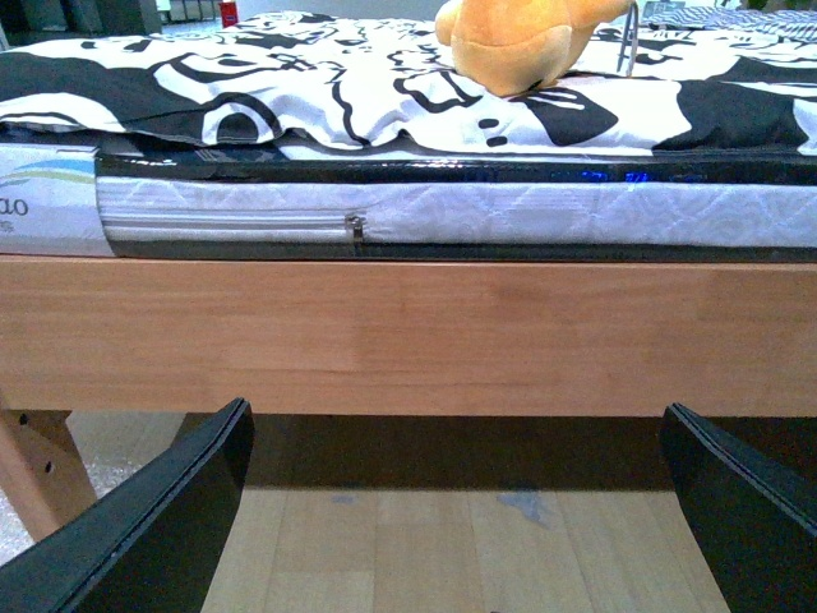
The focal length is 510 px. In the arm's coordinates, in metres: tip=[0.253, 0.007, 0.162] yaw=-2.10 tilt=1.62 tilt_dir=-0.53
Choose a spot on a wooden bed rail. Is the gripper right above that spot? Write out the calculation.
Wooden bed rail: pixel (409, 333)
Spot straight below the gripper: below the picture
Error right in the picture ~ -0.004 m
Error up in the picture ~ 0.288 m
Picture right, in the arm's axes = (cos(yaw), sin(yaw)) = (cos(-2.10), sin(-2.10)) = (-0.505, -0.863)
Picture up, in the arm's axes = (-sin(yaw), cos(yaw)) = (0.863, -0.505)
Move = error right * picture right + error up * picture up = -0.004 * (-0.505, -0.863) + 0.288 * (0.863, -0.505) = (0.251, -0.142) m
Target = tip + move = (0.253, 0.007) + (0.251, -0.142) = (0.504, -0.135) m
Length of the move = sqrt(0.251**2 + (-0.142)**2) = 0.288 m
Lined up (within 0.02 m)? 0.288 >= 0.02, so no
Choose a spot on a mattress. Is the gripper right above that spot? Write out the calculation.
Mattress: pixel (538, 211)
Spot straight below the gripper: below the picture
Error right in the picture ~ 0.086 m
Error up in the picture ~ 0.282 m
Picture right, in the arm's axes = (cos(yaw), sin(yaw)) = (cos(-2.10), sin(-2.10)) = (-0.505, -0.863)
Picture up, in the arm's axes = (-sin(yaw), cos(yaw)) = (0.863, -0.505)
Move = error right * picture right + error up * picture up = 0.086 * (-0.505, -0.863) + 0.282 * (0.863, -0.505) = (0.200, -0.217) m
Target = tip + move = (0.253, 0.007) + (0.200, -0.217) = (0.453, -0.210) m
Length of the move = sqrt(0.200**2 + (-0.217)**2) = 0.295 m
Lined up (within 0.02 m)? 0.295 >= 0.02, so no
